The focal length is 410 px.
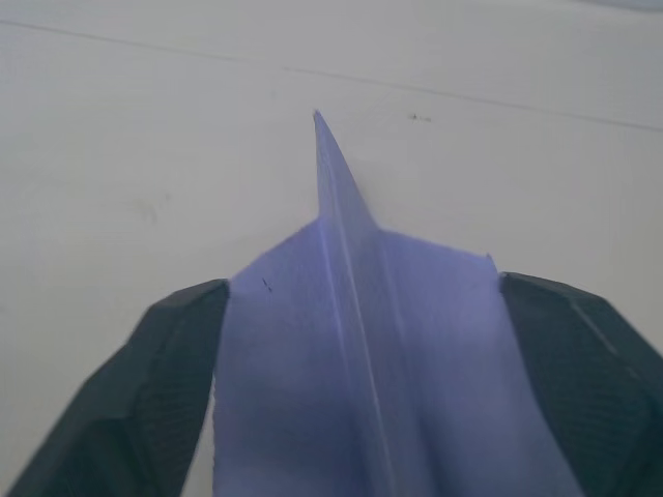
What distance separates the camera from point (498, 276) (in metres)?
0.110

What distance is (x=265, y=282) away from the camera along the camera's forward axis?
0.115 meters

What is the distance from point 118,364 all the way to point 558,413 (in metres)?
0.077

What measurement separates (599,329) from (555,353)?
0.012 meters

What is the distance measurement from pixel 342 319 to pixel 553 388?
0.164 ft

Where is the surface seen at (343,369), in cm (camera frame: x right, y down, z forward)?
(0.3, 3.0, 9.9)

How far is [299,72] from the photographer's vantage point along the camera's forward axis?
21.9cm

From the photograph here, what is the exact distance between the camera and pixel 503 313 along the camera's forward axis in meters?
0.100

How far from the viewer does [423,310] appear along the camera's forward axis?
0.110 m

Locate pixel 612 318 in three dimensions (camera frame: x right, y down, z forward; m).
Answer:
(0.049, 0.013, 0.070)

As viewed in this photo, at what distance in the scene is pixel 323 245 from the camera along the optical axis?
0.122m

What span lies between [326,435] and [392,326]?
0.105 feet

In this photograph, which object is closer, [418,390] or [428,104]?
[418,390]

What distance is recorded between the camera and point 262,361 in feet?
0.328

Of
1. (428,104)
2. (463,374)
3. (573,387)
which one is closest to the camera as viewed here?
(573,387)

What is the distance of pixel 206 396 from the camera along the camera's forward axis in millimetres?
80

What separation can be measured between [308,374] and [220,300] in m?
0.028

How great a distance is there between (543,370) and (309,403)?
51mm

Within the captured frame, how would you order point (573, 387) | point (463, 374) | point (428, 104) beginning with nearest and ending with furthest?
point (573, 387) → point (463, 374) → point (428, 104)

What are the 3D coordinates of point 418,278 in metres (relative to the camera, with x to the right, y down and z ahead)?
(0.025, 0.009, 0.116)

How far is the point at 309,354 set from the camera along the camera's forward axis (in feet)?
0.331

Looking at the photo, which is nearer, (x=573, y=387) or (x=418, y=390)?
(x=573, y=387)

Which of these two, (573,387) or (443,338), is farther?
(443,338)
